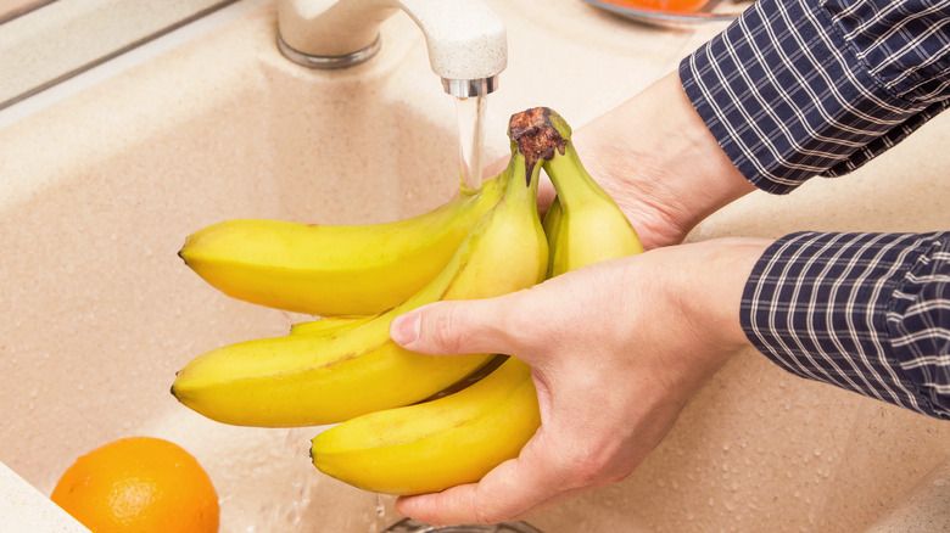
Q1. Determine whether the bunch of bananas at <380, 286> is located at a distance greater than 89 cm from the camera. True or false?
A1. false

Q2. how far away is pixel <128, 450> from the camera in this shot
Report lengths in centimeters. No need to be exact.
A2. Close to 67 cm.

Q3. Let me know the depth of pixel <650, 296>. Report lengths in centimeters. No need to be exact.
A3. 59 cm.

